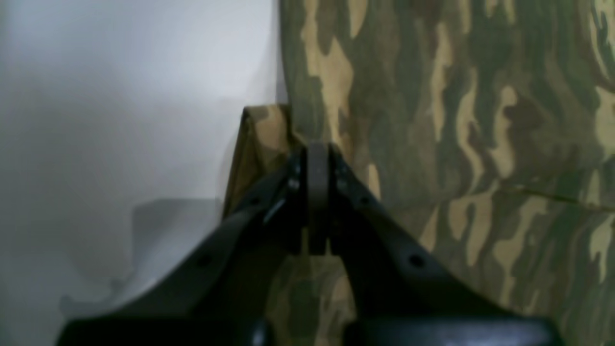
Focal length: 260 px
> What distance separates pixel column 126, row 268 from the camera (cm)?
around 14.8 cm
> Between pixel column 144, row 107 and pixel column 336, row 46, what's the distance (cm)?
around 10.9 cm
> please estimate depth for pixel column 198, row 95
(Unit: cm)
around 14.1 cm
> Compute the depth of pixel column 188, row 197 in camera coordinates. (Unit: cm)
around 14.6 cm
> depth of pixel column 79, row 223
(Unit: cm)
around 14.6 cm
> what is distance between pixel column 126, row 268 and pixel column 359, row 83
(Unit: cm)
around 16.7 cm
